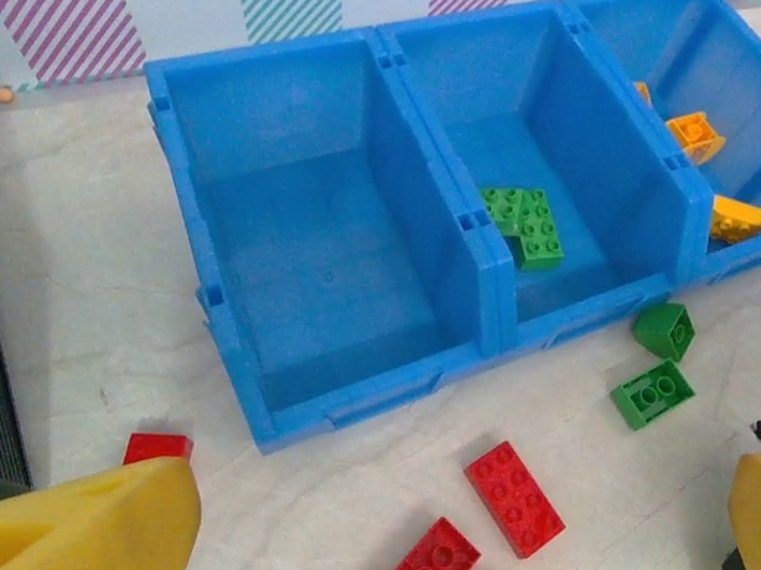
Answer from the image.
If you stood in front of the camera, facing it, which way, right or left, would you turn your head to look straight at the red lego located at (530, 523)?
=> left
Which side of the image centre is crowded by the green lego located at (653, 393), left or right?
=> right
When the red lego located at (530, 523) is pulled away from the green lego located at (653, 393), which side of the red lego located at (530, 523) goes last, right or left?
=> right
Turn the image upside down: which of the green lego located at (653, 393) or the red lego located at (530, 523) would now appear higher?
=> the red lego
